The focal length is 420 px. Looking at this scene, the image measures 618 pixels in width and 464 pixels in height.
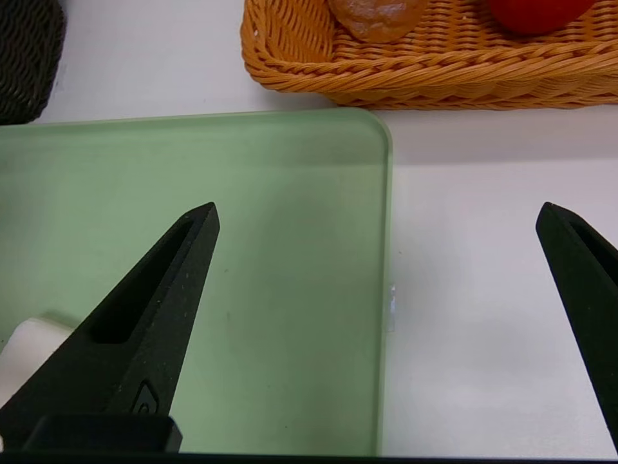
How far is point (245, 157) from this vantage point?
0.34m

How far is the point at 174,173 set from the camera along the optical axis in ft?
1.14

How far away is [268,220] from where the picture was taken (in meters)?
0.31

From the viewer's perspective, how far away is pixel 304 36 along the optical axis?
30.4 centimetres

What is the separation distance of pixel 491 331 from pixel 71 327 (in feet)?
0.98

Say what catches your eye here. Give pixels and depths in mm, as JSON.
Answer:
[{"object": "orange basket", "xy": [472, 71], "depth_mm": 216}]

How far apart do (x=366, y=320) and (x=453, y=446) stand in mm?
89

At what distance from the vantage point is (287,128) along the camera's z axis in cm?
33.7

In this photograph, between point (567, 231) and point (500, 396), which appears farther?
point (500, 396)

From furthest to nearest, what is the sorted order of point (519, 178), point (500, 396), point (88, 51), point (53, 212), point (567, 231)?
point (88, 51) → point (53, 212) → point (519, 178) → point (500, 396) → point (567, 231)

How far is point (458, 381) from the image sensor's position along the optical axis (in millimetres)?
247

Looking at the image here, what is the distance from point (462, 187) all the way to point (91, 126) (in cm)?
31.7

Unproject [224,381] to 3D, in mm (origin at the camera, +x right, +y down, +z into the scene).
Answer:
(-55, 98, 280)

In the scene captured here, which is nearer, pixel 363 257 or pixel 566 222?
pixel 566 222

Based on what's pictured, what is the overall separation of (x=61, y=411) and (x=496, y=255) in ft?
0.84

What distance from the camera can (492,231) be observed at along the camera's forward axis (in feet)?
0.90

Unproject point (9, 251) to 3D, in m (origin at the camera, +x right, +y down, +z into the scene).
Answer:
(-0.245, 0.016, 0.362)

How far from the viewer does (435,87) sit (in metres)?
0.27
